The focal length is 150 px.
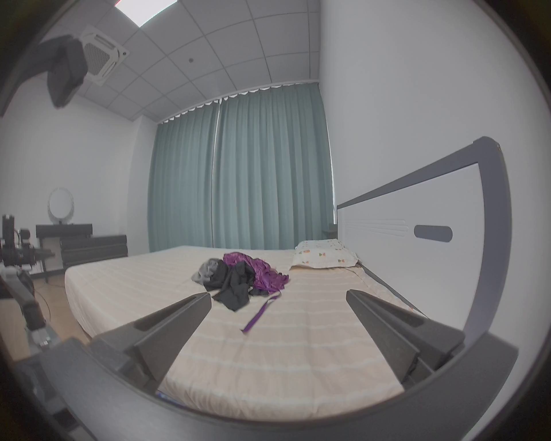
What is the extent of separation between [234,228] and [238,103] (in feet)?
6.76

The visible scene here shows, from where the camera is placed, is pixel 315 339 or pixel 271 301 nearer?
pixel 315 339

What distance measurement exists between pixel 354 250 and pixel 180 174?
8.925 feet

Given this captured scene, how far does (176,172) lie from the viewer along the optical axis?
2.25 metres

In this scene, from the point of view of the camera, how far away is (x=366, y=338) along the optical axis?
0.29 metres

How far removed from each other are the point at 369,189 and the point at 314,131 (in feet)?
4.97

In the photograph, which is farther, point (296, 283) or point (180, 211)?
point (180, 211)

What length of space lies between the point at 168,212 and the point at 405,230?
9.884ft

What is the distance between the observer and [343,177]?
1271 mm

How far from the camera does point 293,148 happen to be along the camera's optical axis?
1.89 metres

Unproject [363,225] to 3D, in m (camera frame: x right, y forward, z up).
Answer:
(0.537, 0.828, -0.029)

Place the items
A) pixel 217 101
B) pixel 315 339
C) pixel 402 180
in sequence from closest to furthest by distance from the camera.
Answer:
pixel 315 339, pixel 402 180, pixel 217 101

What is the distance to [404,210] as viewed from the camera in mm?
428

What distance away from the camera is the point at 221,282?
649mm

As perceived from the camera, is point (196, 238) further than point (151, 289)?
Yes

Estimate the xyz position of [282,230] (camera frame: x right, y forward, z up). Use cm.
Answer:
(9.7, 193.2, -11.9)

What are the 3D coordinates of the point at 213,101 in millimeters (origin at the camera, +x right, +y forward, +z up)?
(-1122, 2131, 2169)

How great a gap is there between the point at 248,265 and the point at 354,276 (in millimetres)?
572

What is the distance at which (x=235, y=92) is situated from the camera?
6.594ft

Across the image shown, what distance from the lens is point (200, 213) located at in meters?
2.15

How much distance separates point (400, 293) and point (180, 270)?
47.00 inches

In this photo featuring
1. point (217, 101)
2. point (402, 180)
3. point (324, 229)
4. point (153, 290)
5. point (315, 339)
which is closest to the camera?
point (315, 339)

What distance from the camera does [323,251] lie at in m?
0.96
